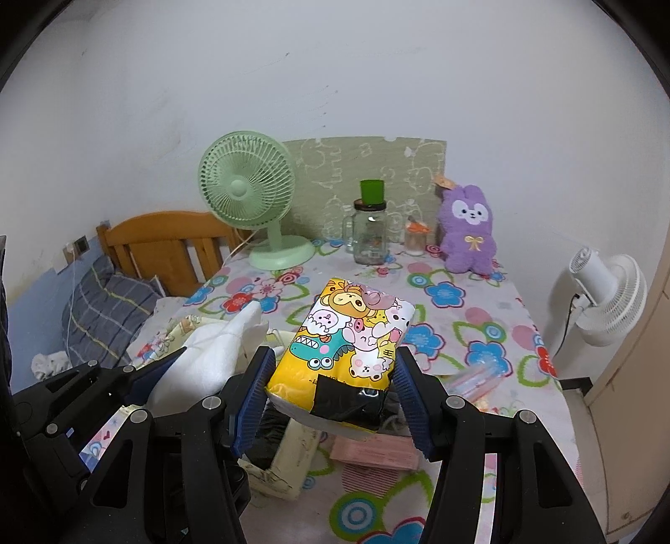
the cartoon-printed tissue pack_width - 47 mm
distance camera to the cartoon-printed tissue pack - 113 mm
the floral tablecloth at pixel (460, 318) observed depth - 405 mm
camera-to-wooden bed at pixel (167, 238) distance - 815 mm
